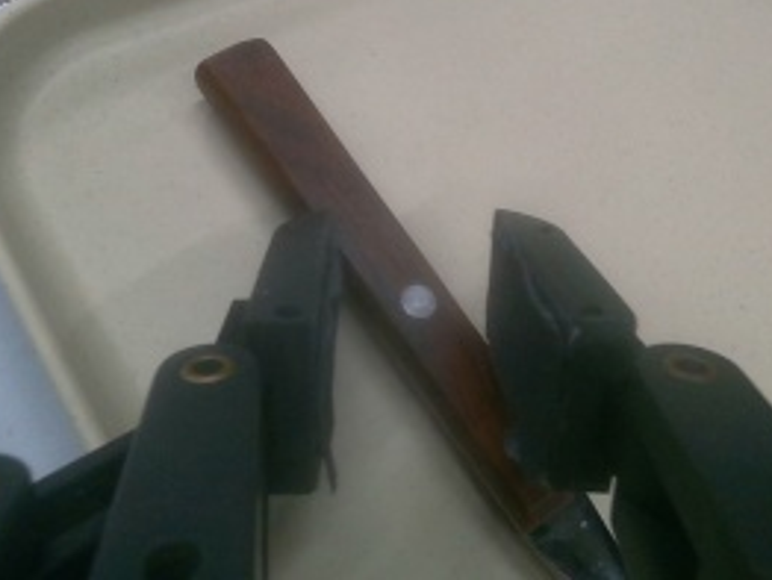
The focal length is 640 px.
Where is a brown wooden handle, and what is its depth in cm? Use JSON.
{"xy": [248, 86], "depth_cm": 11.9}
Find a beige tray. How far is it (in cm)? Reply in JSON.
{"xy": [646, 57], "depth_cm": 15.8}
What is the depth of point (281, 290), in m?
0.075
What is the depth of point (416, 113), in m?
0.135
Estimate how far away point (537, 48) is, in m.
0.151
